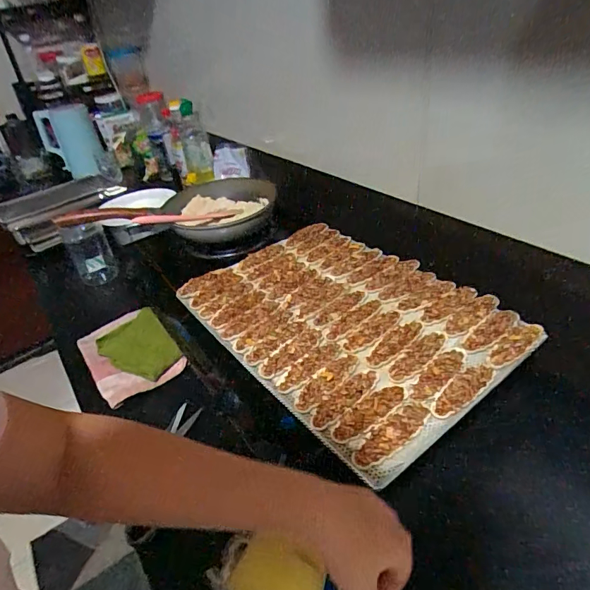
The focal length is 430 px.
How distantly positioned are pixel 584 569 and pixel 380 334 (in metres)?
0.33

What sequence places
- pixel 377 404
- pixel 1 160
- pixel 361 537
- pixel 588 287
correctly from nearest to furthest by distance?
pixel 361 537
pixel 377 404
pixel 588 287
pixel 1 160

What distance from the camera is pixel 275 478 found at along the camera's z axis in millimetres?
354

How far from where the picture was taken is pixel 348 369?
530 mm

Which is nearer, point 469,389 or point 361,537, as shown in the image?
point 361,537

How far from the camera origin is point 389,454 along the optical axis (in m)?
0.43

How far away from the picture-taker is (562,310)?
0.56 metres

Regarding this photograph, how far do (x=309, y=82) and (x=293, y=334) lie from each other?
512 mm

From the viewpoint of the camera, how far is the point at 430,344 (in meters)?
0.55

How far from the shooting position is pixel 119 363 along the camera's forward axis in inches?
30.45

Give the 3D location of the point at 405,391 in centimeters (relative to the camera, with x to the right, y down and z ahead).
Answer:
(12.9, 11.2, 49.9)

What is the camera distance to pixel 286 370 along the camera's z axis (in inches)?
21.46

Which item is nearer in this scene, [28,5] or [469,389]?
[469,389]

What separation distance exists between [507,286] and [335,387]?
300 mm

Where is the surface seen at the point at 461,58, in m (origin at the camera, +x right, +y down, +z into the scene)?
(0.168, -0.237, 0.430)

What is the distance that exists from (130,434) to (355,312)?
0.35m

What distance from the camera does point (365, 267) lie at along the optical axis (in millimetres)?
704

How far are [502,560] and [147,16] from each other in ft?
6.15

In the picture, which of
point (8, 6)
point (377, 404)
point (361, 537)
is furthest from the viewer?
point (8, 6)

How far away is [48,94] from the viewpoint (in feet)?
6.26

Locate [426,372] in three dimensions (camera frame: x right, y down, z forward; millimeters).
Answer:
(157, 92, 513)

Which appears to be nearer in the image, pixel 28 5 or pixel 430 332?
pixel 430 332

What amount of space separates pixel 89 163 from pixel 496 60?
1.71 m
